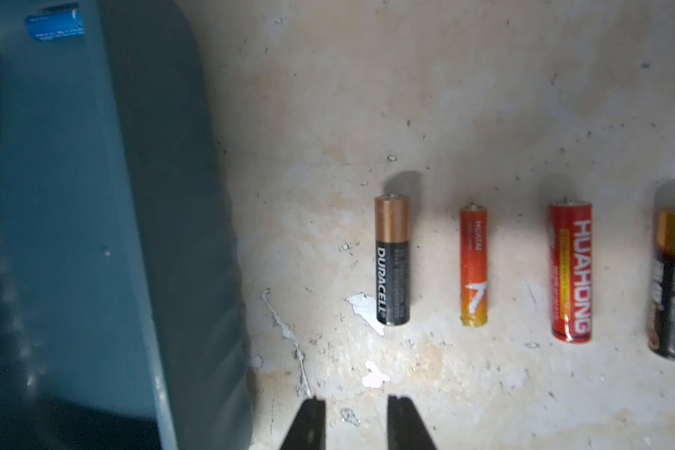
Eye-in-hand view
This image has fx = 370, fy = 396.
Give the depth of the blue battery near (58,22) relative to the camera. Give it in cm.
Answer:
16.0
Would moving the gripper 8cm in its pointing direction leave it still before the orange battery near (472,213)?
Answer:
no
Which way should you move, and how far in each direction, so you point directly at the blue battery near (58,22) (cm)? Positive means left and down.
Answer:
[12.9, -8.5]
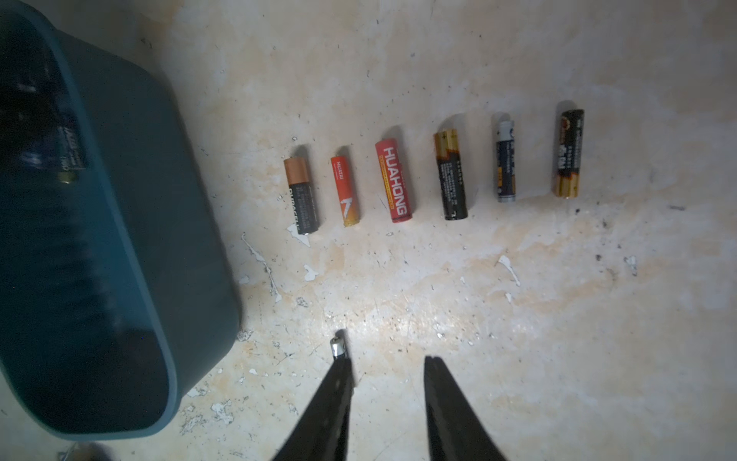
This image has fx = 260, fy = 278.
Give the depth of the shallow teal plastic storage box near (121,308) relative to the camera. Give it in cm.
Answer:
23.8
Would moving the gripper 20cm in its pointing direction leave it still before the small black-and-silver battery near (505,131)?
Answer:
no
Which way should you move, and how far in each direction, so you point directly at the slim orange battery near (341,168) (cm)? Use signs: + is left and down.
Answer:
[2.7, -4.5]
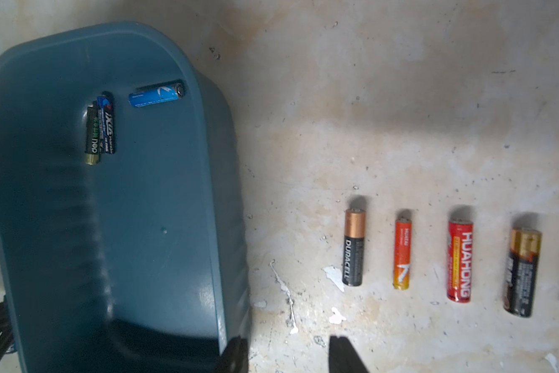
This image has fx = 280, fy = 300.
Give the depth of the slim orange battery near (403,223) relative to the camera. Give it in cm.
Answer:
18.2
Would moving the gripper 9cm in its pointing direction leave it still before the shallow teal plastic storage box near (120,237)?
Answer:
yes
